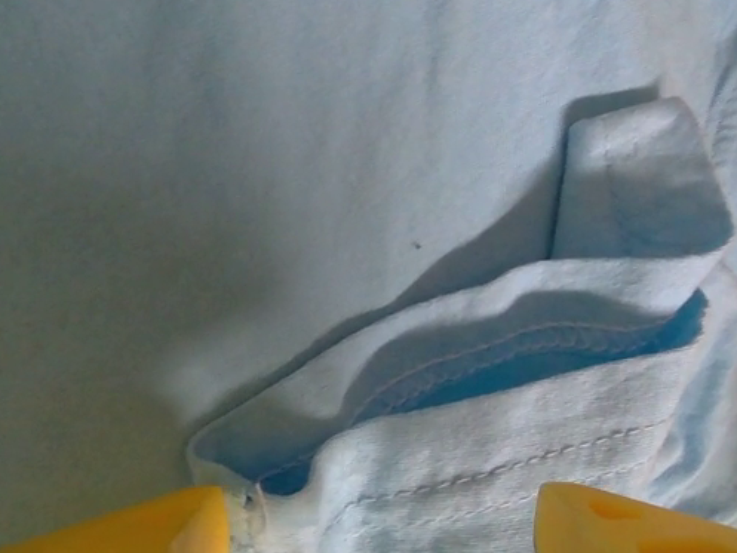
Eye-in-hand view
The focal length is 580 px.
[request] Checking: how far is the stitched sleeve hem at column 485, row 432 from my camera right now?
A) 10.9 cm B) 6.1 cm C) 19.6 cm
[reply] A) 10.9 cm
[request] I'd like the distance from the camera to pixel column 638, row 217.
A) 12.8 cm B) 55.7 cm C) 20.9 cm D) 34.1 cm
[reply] A) 12.8 cm
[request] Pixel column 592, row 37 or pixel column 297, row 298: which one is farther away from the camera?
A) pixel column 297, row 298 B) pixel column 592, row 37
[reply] B) pixel column 592, row 37
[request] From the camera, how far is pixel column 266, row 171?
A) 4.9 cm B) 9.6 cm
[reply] B) 9.6 cm
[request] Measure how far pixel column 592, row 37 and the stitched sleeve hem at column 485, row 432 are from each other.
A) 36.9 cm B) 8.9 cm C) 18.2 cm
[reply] B) 8.9 cm
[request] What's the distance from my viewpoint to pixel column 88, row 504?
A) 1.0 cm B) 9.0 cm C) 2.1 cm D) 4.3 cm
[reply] B) 9.0 cm
